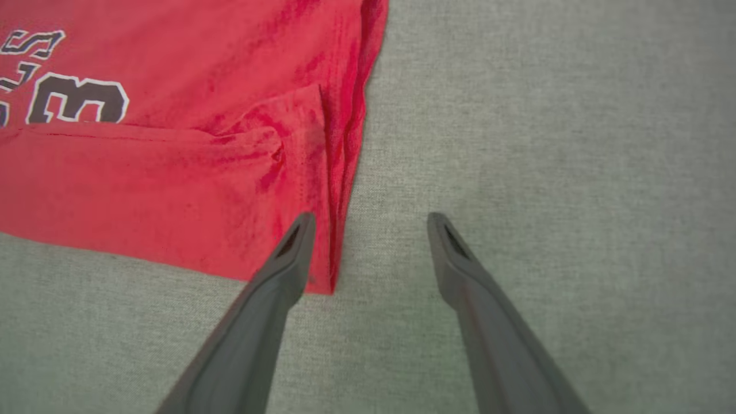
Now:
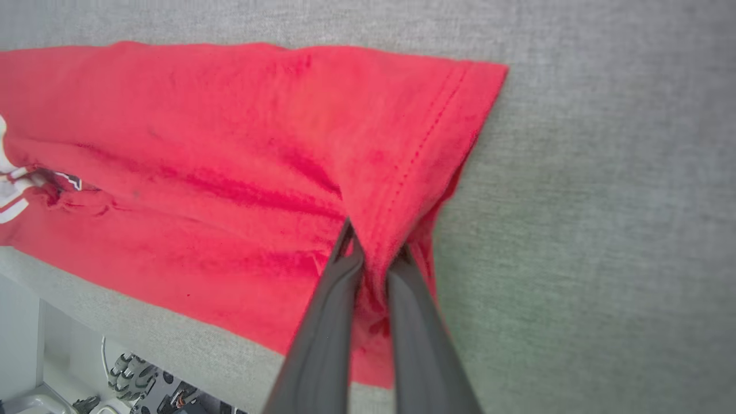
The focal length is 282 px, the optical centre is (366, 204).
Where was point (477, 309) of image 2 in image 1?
[342, 345]
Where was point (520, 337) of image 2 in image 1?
[379, 366]
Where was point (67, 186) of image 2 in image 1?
out of view
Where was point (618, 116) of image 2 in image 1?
[428, 183]
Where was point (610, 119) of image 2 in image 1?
[423, 186]
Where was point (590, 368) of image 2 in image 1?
[436, 387]
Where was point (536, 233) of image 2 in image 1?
[381, 273]
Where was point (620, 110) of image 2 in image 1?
[428, 179]
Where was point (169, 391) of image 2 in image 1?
out of view
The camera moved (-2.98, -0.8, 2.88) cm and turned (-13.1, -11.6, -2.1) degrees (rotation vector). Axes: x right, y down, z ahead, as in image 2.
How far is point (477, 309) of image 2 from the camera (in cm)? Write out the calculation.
Same point in image 1: (342, 345)
Lens distortion: small
Corrected for the turn = (342, 345) rotated by (13.1, 11.6, 2.1) degrees = (396, 272)
Disparity in x = 396 - 477 = -81 px
Pixels from centre = 396 - 366 = 30 px
Depth = (focal length * move right - pixels from centre * move ahead) / disparity = (282 * (-2.98) - 30 * 2.88) / (-81) = (-840.36 - 86.4) / (-81) = -926.76 / (-81) = 11.4 cm
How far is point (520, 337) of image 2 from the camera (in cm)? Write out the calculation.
Same point in image 1: (379, 366)
Lens distortion: small
Corrected for the turn = (379, 366) rotated by (13.1, 11.6, 2.1) degrees = (429, 293)
Disparity in x = 429 - 520 = -91 px
Pixels from centre = 429 - 366 = 63 px
Depth = (focal length * move right - pixels from centre * move ahead) / disparity = (282 * (-2.98) - 63 * 2.88) / (-91) = (-840.36 - 181.44) / (-91) = -1021.8 / (-91) = 11.2 cm
